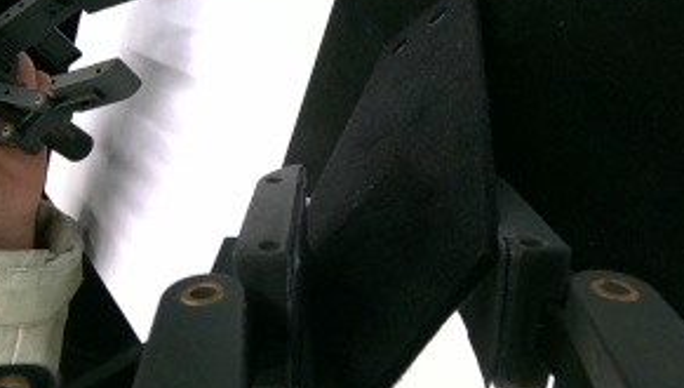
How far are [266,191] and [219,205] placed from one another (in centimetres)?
17.8

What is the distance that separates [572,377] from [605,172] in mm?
75

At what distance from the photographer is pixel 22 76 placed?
309 mm

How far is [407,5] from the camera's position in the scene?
0.589 ft

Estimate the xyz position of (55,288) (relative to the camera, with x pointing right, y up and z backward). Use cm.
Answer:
(-21.2, -6.9, -37.6)

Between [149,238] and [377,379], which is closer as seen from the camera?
[377,379]

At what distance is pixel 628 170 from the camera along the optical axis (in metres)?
0.125

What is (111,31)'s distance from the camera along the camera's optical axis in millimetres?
404

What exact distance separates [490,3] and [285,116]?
0.106 m

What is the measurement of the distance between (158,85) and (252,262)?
29.1 cm

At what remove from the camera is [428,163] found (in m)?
0.091

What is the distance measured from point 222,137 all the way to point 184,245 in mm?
68

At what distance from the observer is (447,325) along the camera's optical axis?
0.527ft

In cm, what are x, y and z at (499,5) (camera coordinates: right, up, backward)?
(4.8, 5.7, -15.3)

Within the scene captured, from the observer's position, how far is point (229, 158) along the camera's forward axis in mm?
262

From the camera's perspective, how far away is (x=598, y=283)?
0.072 meters

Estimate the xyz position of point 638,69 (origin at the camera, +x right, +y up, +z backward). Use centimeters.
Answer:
(7.3, 3.1, -12.5)

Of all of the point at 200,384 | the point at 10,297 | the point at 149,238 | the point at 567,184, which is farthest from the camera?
the point at 10,297

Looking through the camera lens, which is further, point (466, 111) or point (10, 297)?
point (10, 297)

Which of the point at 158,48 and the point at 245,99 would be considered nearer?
the point at 245,99

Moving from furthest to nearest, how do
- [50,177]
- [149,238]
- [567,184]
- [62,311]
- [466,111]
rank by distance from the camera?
[50,177] > [62,311] > [149,238] > [567,184] > [466,111]

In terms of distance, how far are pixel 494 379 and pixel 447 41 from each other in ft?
0.299

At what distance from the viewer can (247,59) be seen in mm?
257
